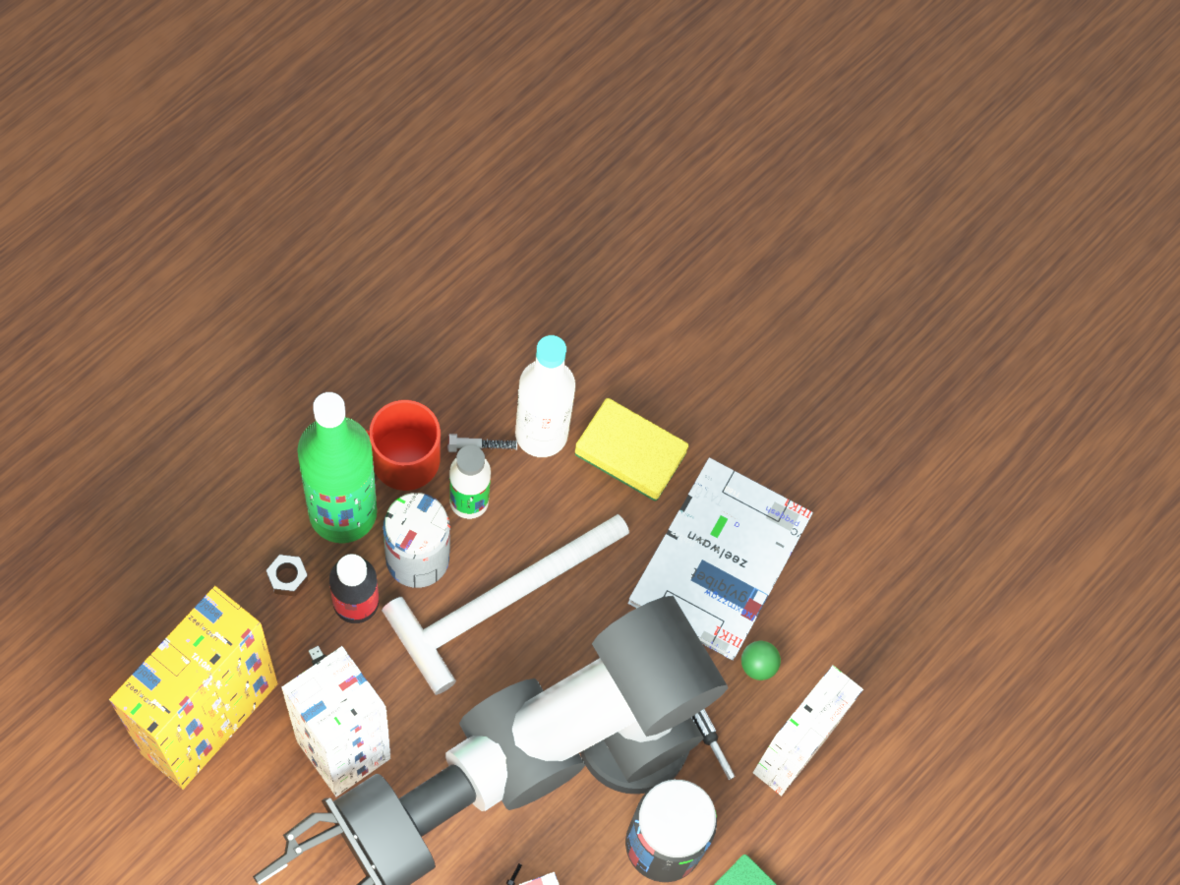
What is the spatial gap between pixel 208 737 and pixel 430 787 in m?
0.250

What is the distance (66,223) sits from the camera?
2.412m

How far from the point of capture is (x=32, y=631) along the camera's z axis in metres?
2.230

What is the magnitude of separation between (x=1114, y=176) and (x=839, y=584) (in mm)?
643

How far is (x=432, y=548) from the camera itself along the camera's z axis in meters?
2.170

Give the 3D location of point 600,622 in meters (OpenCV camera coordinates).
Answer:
(0.011, 0.198, 2.275)

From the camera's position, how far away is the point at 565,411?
2242mm

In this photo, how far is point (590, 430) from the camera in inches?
91.64

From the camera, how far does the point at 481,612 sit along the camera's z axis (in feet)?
7.369

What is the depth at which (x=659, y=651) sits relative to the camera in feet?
6.283

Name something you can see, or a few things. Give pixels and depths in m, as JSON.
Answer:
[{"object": "box", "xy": [807, 730], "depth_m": 2.070}, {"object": "sponge", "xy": [631, 449], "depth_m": 2.322}]

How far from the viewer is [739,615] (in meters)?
2.271

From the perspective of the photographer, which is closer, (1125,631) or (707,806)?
(707,806)

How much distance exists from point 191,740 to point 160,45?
0.899 metres

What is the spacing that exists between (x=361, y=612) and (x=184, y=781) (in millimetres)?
255

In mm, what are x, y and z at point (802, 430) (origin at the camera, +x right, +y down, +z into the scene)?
(244, -14, 2377)

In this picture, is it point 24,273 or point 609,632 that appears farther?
point 24,273

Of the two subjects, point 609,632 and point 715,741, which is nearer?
point 609,632
